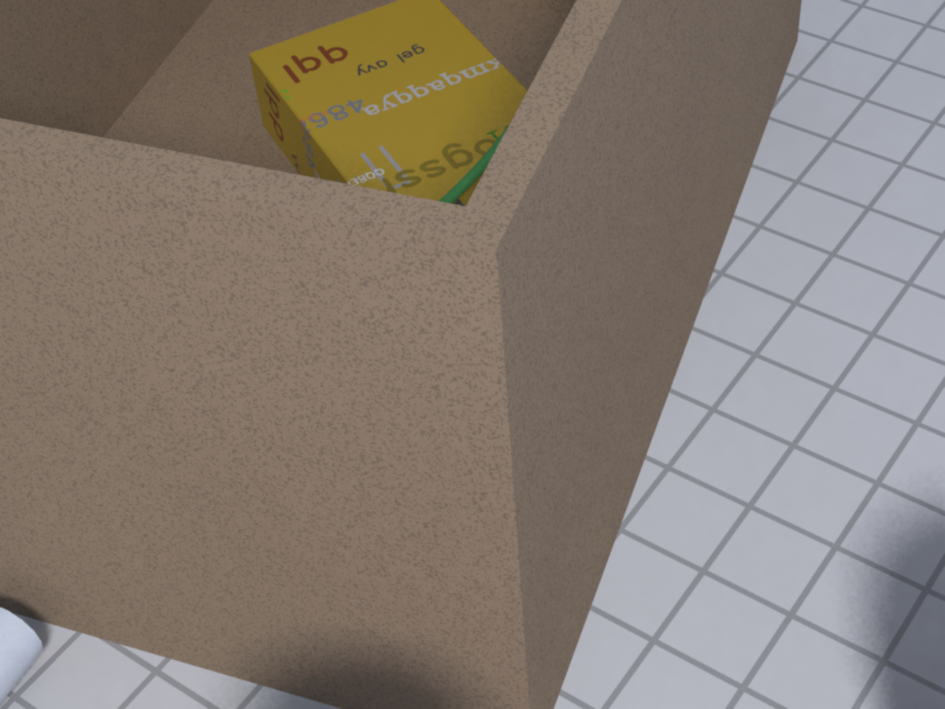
**What's the range from the camera to pixel 506,58?**
approximately 29.5 inches

**Please tell me the depth of pixel 15,257 as seen from the camera.**
approximately 15.7 inches

**the depth at pixel 9,265?**
approximately 15.8 inches

**which of pixel 83,618 and pixel 218,473 does the camera see from farther away**
pixel 83,618

**Checking: how far is pixel 573,466 from my camera right now?**
approximately 18.1 inches

**the depth at pixel 454,237?**
approximately 13.4 inches

